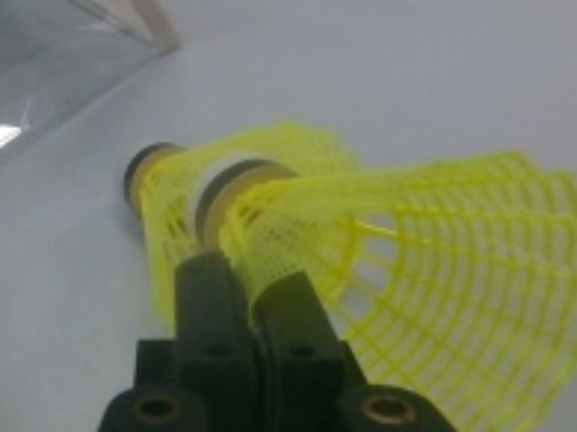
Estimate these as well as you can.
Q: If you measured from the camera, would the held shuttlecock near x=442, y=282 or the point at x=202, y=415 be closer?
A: the point at x=202, y=415
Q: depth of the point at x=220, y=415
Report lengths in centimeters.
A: 8 centimeters
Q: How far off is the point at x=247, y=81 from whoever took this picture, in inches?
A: 10 inches
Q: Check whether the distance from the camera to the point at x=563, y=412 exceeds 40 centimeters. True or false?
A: false
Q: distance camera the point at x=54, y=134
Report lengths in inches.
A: 10 inches
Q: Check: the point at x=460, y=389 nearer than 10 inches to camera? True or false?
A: true
